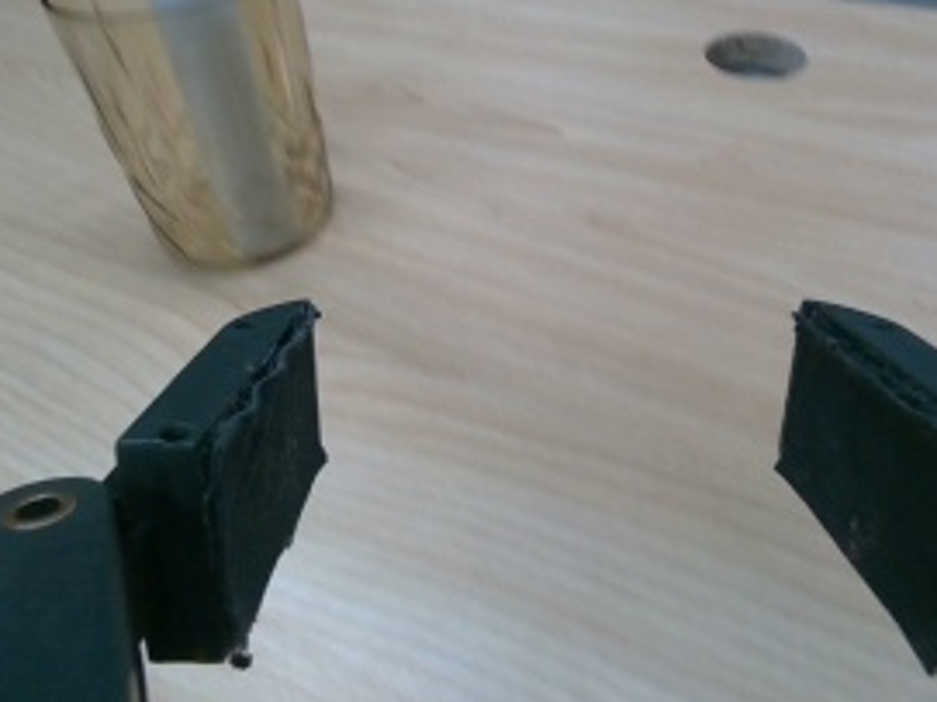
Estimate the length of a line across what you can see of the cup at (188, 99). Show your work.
Real size ~ 7.0 cm
Opposite edges: (98, 120), (307, 73)
Apparent size = sqrt((307 - 98)**2 + (120 - 73)**2) = 214 px
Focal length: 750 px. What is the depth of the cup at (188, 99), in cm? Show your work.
Depth = focal length * real size / apparent size = 750 * 7.0 / 214 = 24.5 cm
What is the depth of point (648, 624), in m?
0.180
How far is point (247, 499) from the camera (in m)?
0.075
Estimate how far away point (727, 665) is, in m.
0.172
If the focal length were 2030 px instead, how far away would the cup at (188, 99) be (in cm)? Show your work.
Depth = focal length * real size / apparent size = 2030 * 7.0 / 214 = 66.4 cm
